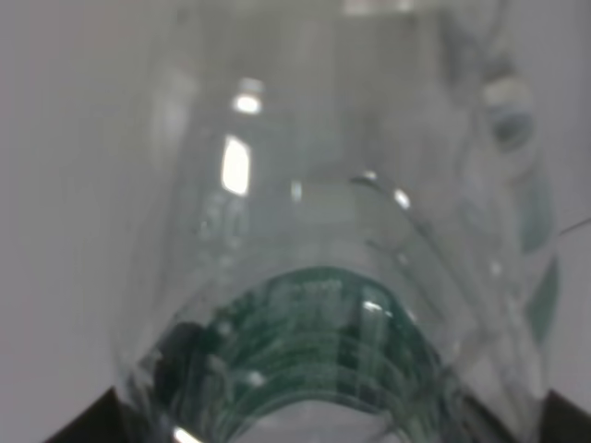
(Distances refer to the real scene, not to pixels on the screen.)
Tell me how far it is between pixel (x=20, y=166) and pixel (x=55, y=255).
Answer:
5.4 centimetres
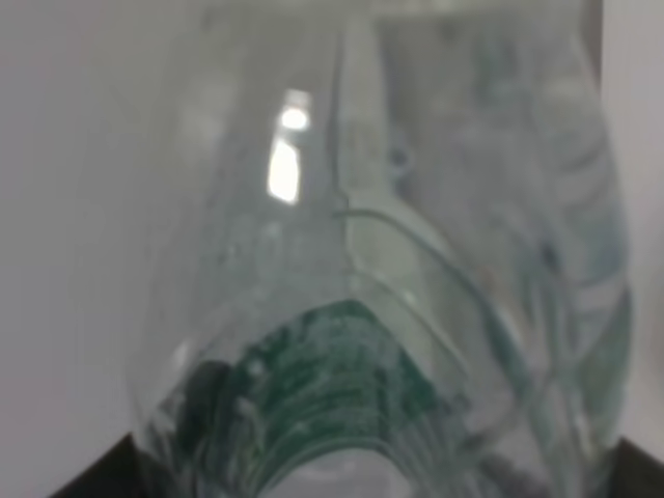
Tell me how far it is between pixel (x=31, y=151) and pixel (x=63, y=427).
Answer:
15.7 centimetres
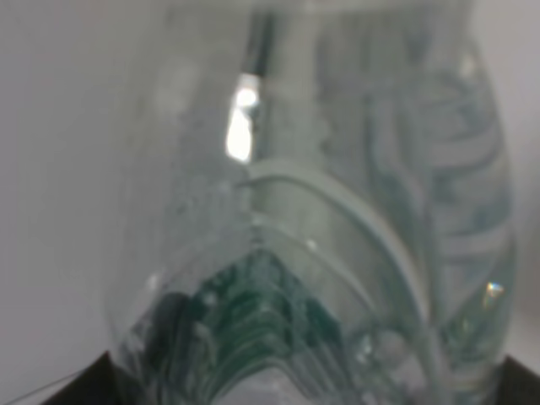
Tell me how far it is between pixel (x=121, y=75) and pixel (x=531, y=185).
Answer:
20.3 centimetres
